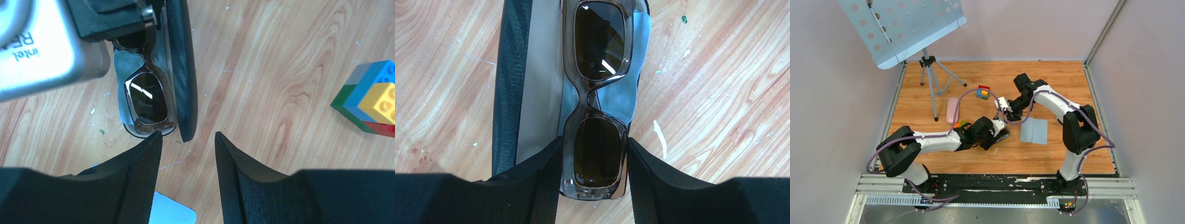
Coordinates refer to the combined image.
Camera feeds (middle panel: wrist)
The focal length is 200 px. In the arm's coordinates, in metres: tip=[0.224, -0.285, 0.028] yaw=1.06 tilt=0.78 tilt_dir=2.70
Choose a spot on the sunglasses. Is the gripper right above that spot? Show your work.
Sunglasses: at (599, 61)
Spot straight below the gripper: (595, 138)
Offset right in the image ≈ 0.004 m
Offset up in the image ≈ 0.055 m
Image right, in the arm's axes = (cos(yaw), sin(yaw)) = (cos(1.06), sin(1.06)) = (0.489, 0.872)
Image up, in the arm's axes = (-sin(yaw), cos(yaw)) = (-0.872, 0.489)
Move = offset right · image right + offset up · image up = 0.004 · (0.489, 0.872) + 0.055 · (-0.872, 0.489) = (-0.046, 0.030) m
Goal = tip + move = (0.224, -0.285) + (-0.046, 0.030) = (0.178, -0.255) m
Distance to move = √((-0.046)² + 0.030²) = 0.055 m
Lined up (within 0.02 m)? 0.055 ≥ 0.02, so no
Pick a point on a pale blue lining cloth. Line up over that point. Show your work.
Pale blue lining cloth: at (618, 93)
Spot straight below the gripper: (595, 138)
Offset right in the image ≈ 0.016 m
Offset up in the image ≈ 0.034 m
Image right, in the arm's axes = (cos(yaw), sin(yaw)) = (cos(1.06), sin(1.06)) = (0.489, 0.872)
Image up, in the arm's axes = (-sin(yaw), cos(yaw)) = (-0.872, 0.489)
Move = offset right · image right + offset up · image up = 0.016 · (0.489, 0.872) + 0.034 · (-0.872, 0.489) = (-0.022, 0.031) m
Goal = tip + move = (0.224, -0.285) + (-0.022, 0.031) = (0.202, -0.254) m
Distance to move = √((-0.022)² + 0.031²) = 0.038 m
Lined up already (within 0.02 m)? 0.038 ≥ 0.02, so no
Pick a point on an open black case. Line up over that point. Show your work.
Open black case: at (509, 84)
Spot straight below the gripper: (595, 138)
Offset right in the image ≈ -0.035 m
Offset up in the image ≈ 0.038 m
Image right, in the arm's axes = (cos(yaw), sin(yaw)) = (cos(1.06), sin(1.06)) = (0.489, 0.872)
Image up, in the arm's axes = (-sin(yaw), cos(yaw)) = (-0.872, 0.489)
Move = offset right · image right + offset up · image up = -0.035 · (0.489, 0.872) + 0.038 · (-0.872, 0.489) = (-0.050, -0.012) m
Goal = tip + move = (0.224, -0.285) + (-0.050, -0.012) = (0.174, -0.297) m
Distance to move = √((-0.050)² + (-0.012)²) = 0.051 m
Lined up already (within 0.02 m)? 0.051 ≥ 0.02, so no
